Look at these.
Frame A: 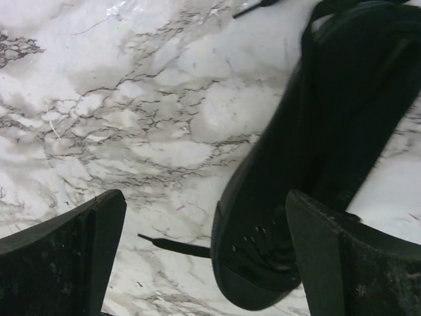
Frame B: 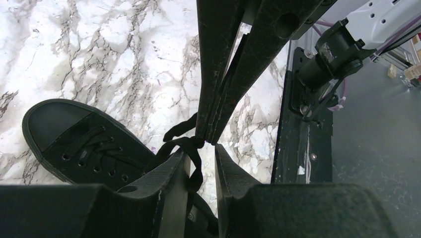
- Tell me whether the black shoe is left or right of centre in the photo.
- left
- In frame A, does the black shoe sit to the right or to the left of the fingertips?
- right
